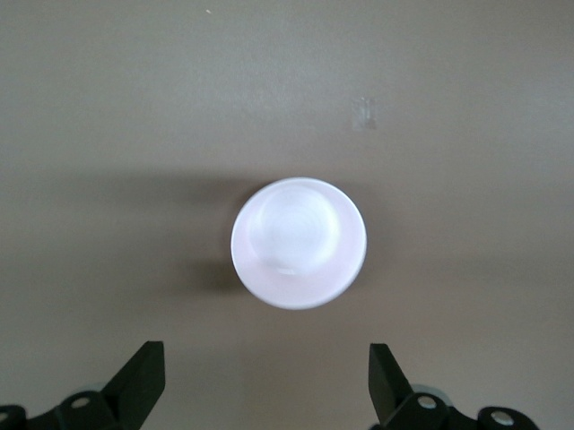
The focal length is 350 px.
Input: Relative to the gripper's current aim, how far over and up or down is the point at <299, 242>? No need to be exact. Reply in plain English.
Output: 2 cm to the right and 2 cm up, then it's aligned.
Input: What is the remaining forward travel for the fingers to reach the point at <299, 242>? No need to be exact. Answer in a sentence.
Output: That'd be 18 cm.
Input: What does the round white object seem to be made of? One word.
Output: Plastic
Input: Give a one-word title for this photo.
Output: Bowl
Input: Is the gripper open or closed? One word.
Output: Open
